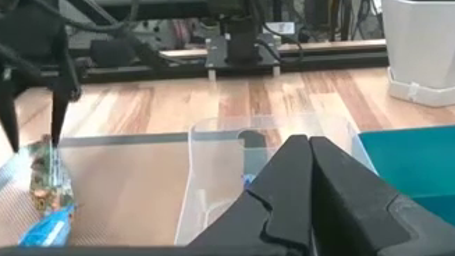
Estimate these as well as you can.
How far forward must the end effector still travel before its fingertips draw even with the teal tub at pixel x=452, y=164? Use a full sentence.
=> The fingertips would draw even with the teal tub at pixel x=452, y=164 after a forward move of 25.6 centimetres.
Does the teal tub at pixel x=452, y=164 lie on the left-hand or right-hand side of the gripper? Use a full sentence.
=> Measured against the claw, the teal tub at pixel x=452, y=164 lies right.
